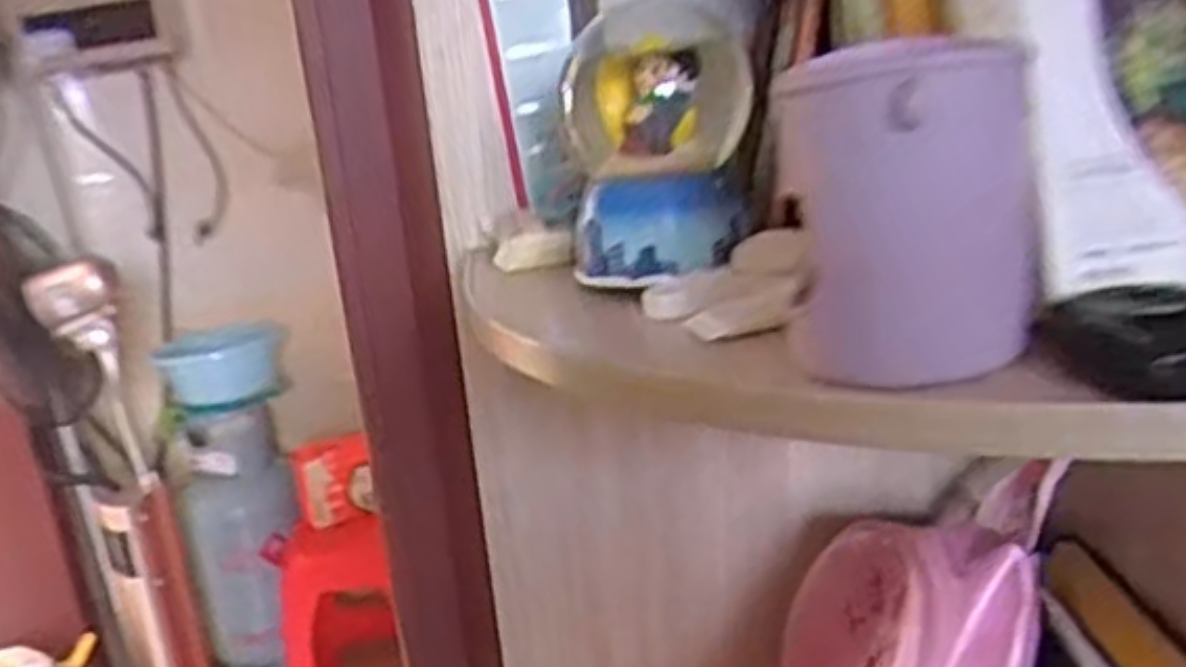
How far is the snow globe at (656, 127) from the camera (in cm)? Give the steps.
Edge pixels: (645, 0), (645, 288)
Actual size: about 14.9 cm
Apparent size = 288 - 0 = 288 px
Focal length: about 1240 px
Distance from the camera = focal length * actual size / apparent size = 1240 * 14.9 / 288 = 64.2 cm
